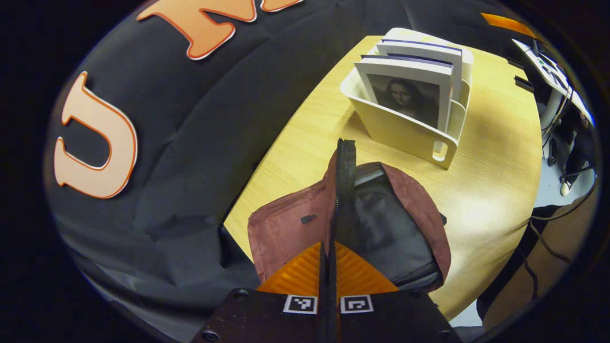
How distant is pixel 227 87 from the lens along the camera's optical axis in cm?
36.3

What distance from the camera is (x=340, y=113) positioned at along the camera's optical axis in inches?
20.91

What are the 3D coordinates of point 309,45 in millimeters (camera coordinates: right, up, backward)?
(3, 441, -442)

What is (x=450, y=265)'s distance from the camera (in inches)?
9.39

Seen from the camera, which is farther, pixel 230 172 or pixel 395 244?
pixel 230 172

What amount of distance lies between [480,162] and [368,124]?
291 mm

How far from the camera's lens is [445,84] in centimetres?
17.1

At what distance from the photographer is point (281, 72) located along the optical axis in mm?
446

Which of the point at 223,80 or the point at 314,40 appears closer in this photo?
the point at 223,80

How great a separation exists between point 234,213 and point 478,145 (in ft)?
2.520

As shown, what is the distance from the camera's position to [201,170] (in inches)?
17.01

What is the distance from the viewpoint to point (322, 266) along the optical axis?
102 millimetres

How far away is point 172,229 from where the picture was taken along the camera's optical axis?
1.411 ft

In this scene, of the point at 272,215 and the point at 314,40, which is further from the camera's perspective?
the point at 314,40

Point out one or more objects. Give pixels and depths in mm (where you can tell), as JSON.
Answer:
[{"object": "cream bookshelf", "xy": [400, 128], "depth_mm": 298}, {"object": "table", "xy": [495, 191]}, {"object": "small dark tag", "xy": [308, 218], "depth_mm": 352}]

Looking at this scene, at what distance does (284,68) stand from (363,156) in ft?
1.167

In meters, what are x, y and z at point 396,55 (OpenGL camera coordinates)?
(0.164, 0.247, -0.246)

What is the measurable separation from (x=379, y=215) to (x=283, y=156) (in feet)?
1.177
